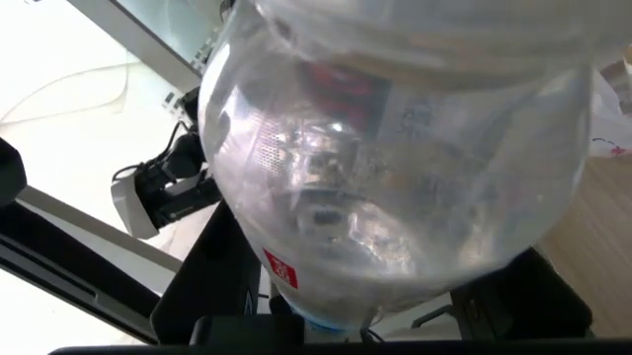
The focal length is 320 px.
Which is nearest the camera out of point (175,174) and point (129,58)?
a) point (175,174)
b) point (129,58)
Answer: a
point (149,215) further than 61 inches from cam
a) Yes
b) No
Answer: b
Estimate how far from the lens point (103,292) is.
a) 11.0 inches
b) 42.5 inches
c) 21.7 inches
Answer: a
